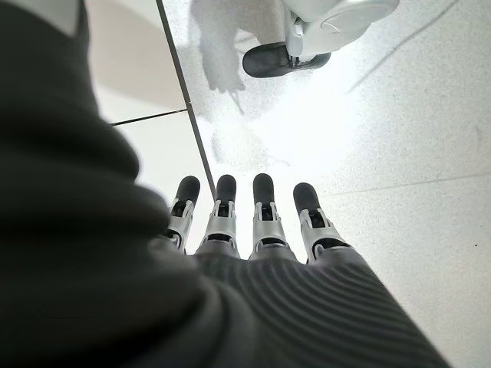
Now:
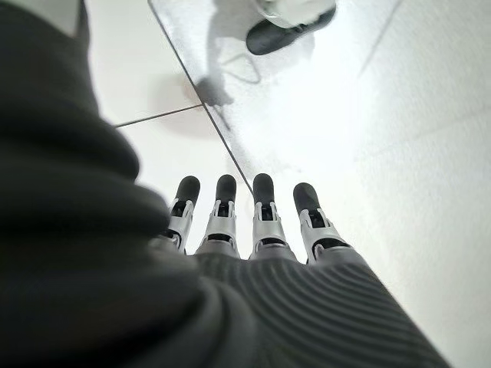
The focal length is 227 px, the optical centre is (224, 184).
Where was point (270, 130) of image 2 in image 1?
[247, 149]
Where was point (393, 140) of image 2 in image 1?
[351, 187]
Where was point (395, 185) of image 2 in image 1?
[342, 225]
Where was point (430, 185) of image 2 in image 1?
[372, 233]
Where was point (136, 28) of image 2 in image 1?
[139, 25]
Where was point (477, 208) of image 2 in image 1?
[406, 263]
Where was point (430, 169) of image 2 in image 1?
[375, 219]
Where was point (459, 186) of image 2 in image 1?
[396, 241]
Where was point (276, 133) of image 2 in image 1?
[252, 152]
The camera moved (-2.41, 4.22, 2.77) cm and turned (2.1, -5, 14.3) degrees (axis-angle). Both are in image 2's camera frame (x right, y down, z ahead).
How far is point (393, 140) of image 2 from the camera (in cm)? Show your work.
In image 1: (351, 187)
Lens distortion: small
Without the rotation = (351, 187) rotated by (-2.1, 5, -14.3) degrees = (376, 160)
Disparity in y = 160 − 140 = 20 px
Pixels from centre = 160 − 184 = -24 px
Depth = (focal length × move down − pixels from centre × move ahead) / disparity = (227 × 4.22 − (-24) × 2.77) / 20 = (957.94 − (-66.48)) / 20 = 1024.42 / 20 = 51.2 cm
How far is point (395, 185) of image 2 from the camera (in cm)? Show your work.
In image 1: (342, 225)
Lens distortion: small
Without the rotation = (342, 225) rotated by (-2.1, 5, -14.3) degrees = (377, 201)
Disparity in x = 377 − 395 = -18 px
Pixels from centre = 377 − 224 = 153 px
Depth = (focal length × move right − pixels from centre × move ahead) / disparity = (227 × (-2.41) − 153 × 2.77) / (-18) = (-547.07 − 423.81) / (-18) = -970.88 / (-18) = 53.9 cm
